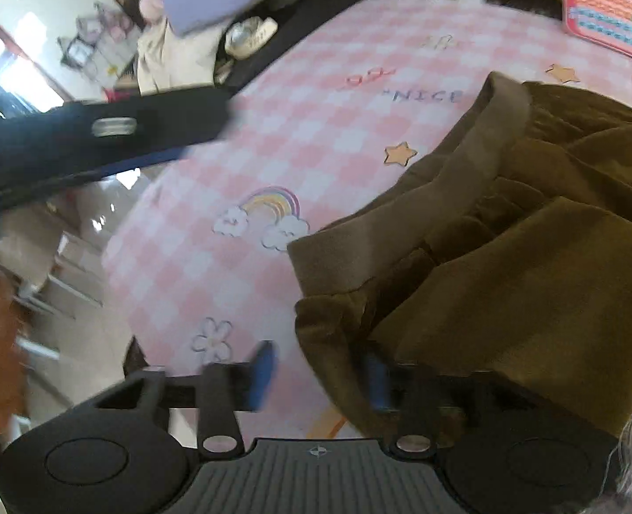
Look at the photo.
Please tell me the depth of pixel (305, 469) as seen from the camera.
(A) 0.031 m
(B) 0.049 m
(B) 0.049 m
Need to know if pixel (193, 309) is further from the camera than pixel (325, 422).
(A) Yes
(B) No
(A) Yes
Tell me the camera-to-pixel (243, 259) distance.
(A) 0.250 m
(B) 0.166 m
(A) 0.250 m
